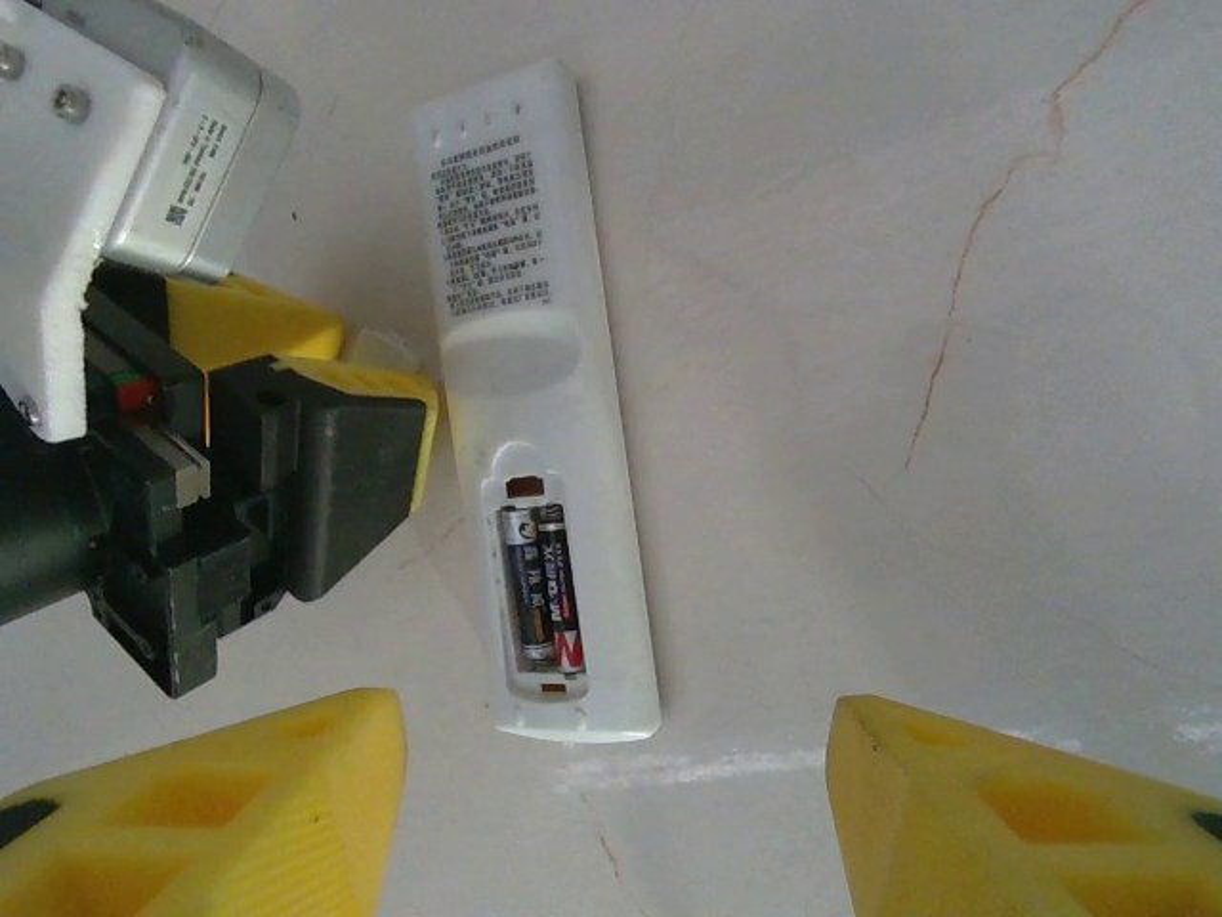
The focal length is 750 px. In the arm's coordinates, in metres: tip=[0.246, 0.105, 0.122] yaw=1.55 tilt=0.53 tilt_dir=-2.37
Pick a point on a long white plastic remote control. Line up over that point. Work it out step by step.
Long white plastic remote control: at (527, 287)
Going straight down, the gripper lands at: (780, 550)
Offset right in the image ≈ -0.062 m
Offset up in the image ≈ 0.068 m
Image right, in the arm's axes = (cos(yaw), sin(yaw)) = (cos(1.55), sin(1.55)) = (0.021, 1.000)
Image up, in the arm's axes = (-sin(yaw), cos(yaw)) = (-1.000, 0.021)
Move = offset right · image right + offset up · image up = -0.062 · (0.021, 1.000) + 0.068 · (-1.000, 0.021) = (-0.069, -0.061) m
Target = tip + move = (0.246, 0.105) + (-0.069, -0.061) = (0.177, 0.044) m
Distance to move = √((-0.069)² + (-0.061)²) = 0.092 m
Lined up already (within 0.02 m)? 0.092 ≥ 0.02, so no
